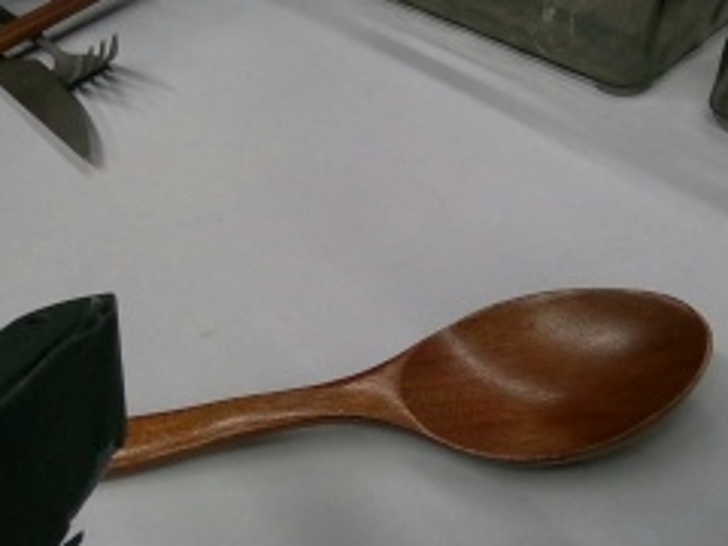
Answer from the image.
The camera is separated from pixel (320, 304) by 18.0 cm.
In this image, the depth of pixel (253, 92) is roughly 25.4 cm.
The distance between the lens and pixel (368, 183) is 20.9 cm.
